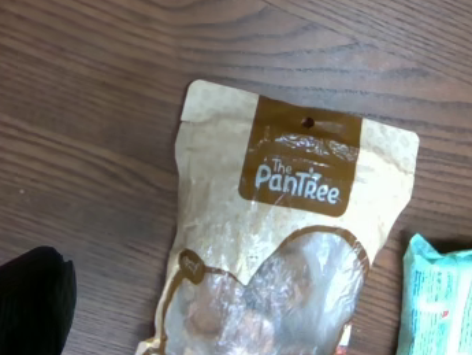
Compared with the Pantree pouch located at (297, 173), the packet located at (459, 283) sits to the right in the photo.
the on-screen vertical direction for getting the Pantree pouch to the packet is down
